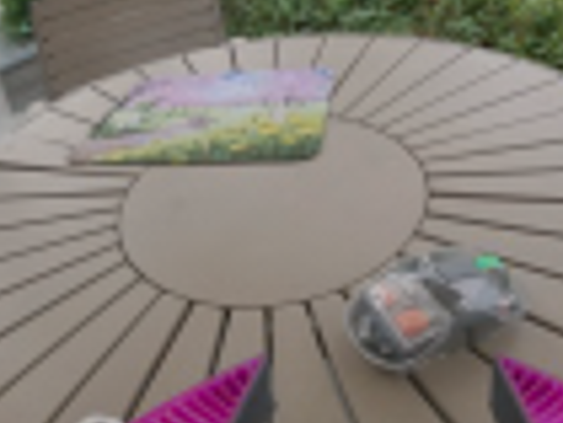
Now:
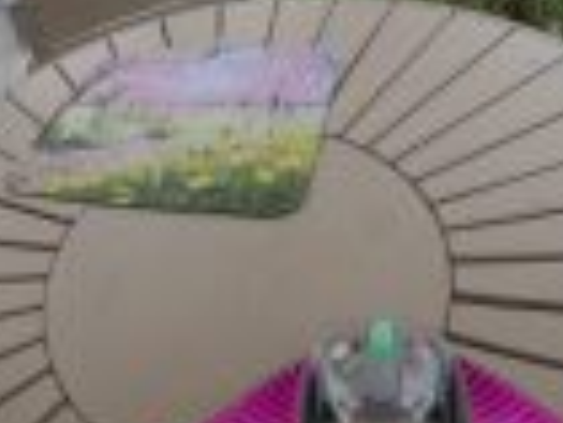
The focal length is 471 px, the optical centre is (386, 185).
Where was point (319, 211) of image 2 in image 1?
[331, 158]
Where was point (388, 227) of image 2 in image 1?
[382, 163]
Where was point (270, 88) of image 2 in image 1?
[283, 92]
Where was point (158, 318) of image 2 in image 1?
[217, 222]
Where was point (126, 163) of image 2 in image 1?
[177, 139]
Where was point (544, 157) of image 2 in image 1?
[493, 122]
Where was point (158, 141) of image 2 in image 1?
[200, 126]
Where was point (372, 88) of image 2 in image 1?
[362, 89]
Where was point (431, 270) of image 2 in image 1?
[415, 183]
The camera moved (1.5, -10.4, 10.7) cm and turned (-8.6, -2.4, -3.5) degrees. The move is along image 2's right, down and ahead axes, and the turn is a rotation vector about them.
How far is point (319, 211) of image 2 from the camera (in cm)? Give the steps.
Same point in image 1: (331, 158)
Lens distortion: small
Without the rotation = (331, 158) rotated by (8.6, 2.4, 3.5) degrees = (354, 83)
Disparity in y = 83 − 211 = -128 px
Pixels from centre = 83 − 185 = -102 px
Depth = (focal length × move down − pixels from centre × move ahead) ÷ disparity = (471 × (-10.4) − (-102) × 10.7) ÷ (-128) = (-4898.4 − (-1091.4)) ÷ (-128) = -3807 ÷ (-128) = 29.7 cm
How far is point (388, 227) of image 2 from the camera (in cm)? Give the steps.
Same point in image 1: (382, 163)
Lens distortion: small
Without the rotation = (382, 163) rotated by (8.6, 2.4, 3.5) degrees = (405, 92)
Disparity in y = 92 − 227 = -135 px
Pixels from centre = 92 − 185 = -93 px
Depth = (focal length × move down − pixels from centre × move ahead) ÷ disparity = (471 × (-10.4) − (-93) × 10.7) ÷ (-135) = (-4898.4 − (-995.1)) ÷ (-135) = -3903.3 ÷ (-135) = 28.9 cm
